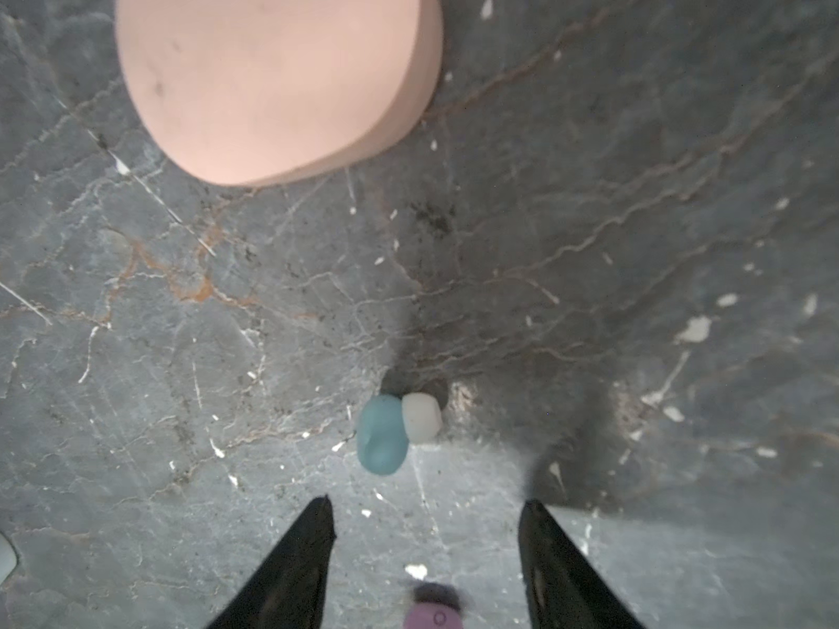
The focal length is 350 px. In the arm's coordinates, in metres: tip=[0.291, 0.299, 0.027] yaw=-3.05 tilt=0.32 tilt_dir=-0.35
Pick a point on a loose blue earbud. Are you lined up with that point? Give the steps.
Loose blue earbud: pixel (381, 435)
Going straight down, the gripper lands at: (438, 474)
Error right in the image ≈ -0.012 m
Error up in the image ≈ 0.020 m
Image right, in the arm's axes = (cos(yaw), sin(yaw)) = (cos(-3.05), sin(-3.05)) = (-0.996, -0.091)
Image up, in the arm's axes = (-sin(yaw), cos(yaw)) = (0.091, -0.996)
Move = error right * image right + error up * image up = -0.012 * (-0.996, -0.091) + 0.020 * (0.091, -0.996) = (0.014, -0.019) m
Target = tip + move = (0.291, 0.299) + (0.014, -0.019) = (0.305, 0.280) m
Length of the move = sqrt(0.014^2 + (-0.019)^2) = 0.024 m
Lined up (within 0.02 m)? 0.024 >= 0.02, so no
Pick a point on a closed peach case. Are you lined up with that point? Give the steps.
Closed peach case: pixel (271, 87)
Going straight down, the gripper lands at: (438, 474)
Error right in the image ≈ -0.024 m
Error up in the image ≈ 0.093 m
Image right, in the arm's axes = (cos(yaw), sin(yaw)) = (cos(-3.05), sin(-3.05)) = (-0.996, -0.091)
Image up, in the arm's axes = (-sin(yaw), cos(yaw)) = (0.091, -0.996)
Move = error right * image right + error up * image up = -0.024 * (-0.996, -0.091) + 0.093 * (0.091, -0.996) = (0.032, -0.090) m
Target = tip + move = (0.291, 0.299) + (0.032, -0.090) = (0.323, 0.209) m
Length of the move = sqrt(0.032^2 + (-0.090)^2) = 0.096 m
Lined up (within 0.02 m)? 0.096 >= 0.02, so no
